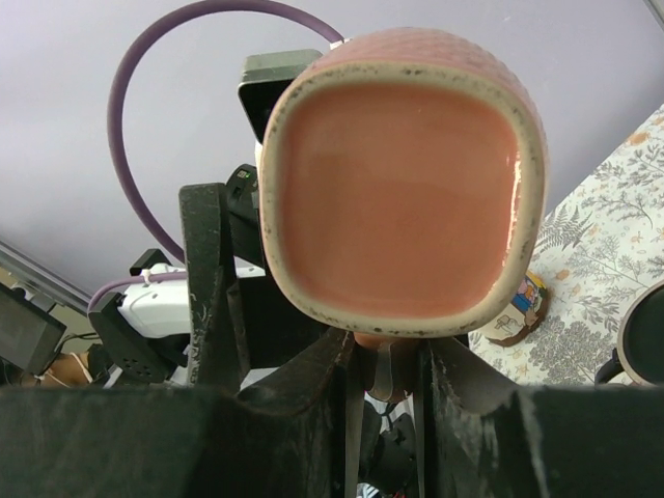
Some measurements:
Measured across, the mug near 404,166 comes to 5 cm.
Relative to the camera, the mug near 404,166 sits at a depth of 8 cm.
